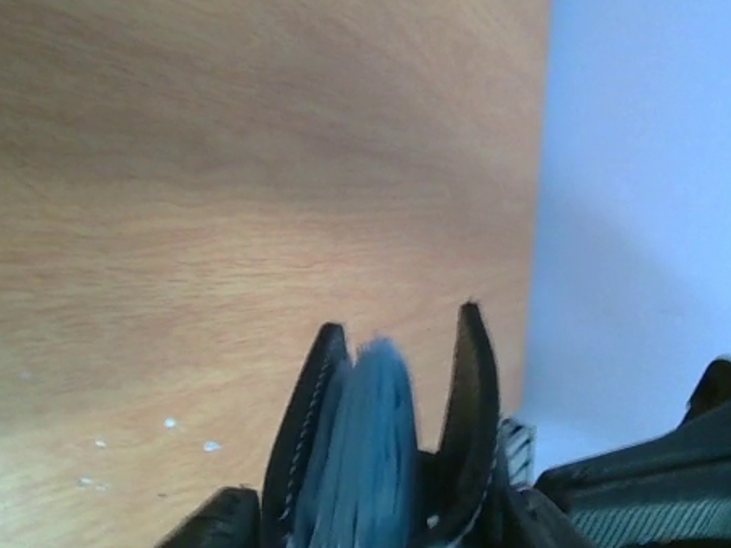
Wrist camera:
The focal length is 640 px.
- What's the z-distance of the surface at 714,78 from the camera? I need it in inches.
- It's about 27.1 in away.
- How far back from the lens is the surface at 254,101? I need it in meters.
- I'd estimate 0.287 m.
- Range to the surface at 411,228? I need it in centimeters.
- That's 44.4 cm.
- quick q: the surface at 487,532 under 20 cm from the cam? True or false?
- True
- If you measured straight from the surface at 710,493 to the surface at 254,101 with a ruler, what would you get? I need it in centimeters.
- That's roughly 23.6 cm.
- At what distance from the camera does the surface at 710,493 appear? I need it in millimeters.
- 124 mm, roughly.
